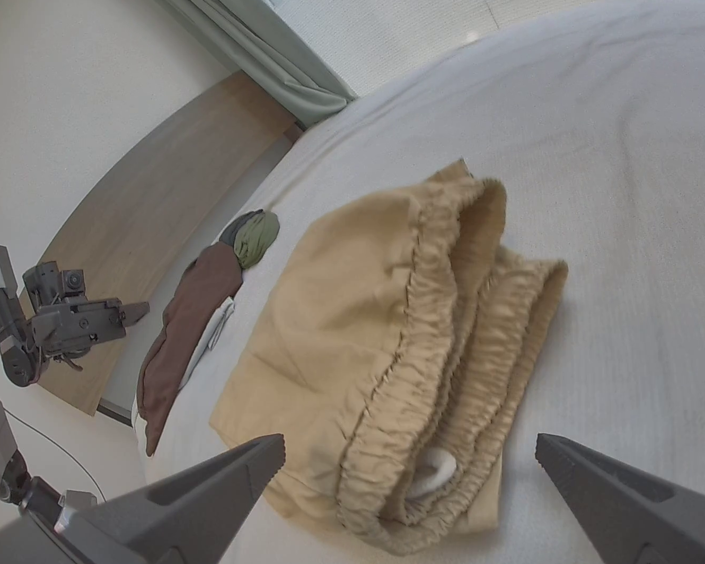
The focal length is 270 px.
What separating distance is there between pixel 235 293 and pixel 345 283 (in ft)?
1.188

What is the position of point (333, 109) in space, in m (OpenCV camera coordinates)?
(-0.108, -0.770, 1.142)

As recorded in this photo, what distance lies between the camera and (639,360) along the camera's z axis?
0.226 feet

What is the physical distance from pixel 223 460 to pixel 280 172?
3.266ft

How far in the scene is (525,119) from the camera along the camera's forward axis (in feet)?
0.718

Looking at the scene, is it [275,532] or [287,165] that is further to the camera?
[287,165]

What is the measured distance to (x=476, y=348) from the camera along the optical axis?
0.107 metres

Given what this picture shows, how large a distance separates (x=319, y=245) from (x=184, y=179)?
1.007 meters

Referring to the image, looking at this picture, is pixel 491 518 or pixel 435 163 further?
pixel 435 163

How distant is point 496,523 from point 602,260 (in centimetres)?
13.2

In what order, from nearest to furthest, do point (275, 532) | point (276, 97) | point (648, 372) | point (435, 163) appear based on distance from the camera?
point (648, 372) → point (275, 532) → point (435, 163) → point (276, 97)

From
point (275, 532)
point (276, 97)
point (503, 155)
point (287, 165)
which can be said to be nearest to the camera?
point (275, 532)

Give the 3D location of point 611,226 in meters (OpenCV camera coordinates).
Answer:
(0.137, -0.034, 0.106)

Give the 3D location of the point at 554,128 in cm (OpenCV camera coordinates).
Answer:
(16.8, -14.0, 18.2)

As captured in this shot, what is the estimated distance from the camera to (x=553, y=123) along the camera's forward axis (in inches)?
7.36

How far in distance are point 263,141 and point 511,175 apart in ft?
4.229

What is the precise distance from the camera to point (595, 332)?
0.089 metres

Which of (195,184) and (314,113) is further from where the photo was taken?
(314,113)

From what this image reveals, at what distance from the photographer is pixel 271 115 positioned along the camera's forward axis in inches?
48.69

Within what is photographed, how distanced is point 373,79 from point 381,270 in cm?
133.0

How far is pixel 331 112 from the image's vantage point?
1.158m

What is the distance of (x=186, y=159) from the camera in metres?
0.977

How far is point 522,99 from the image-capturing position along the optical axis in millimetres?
247
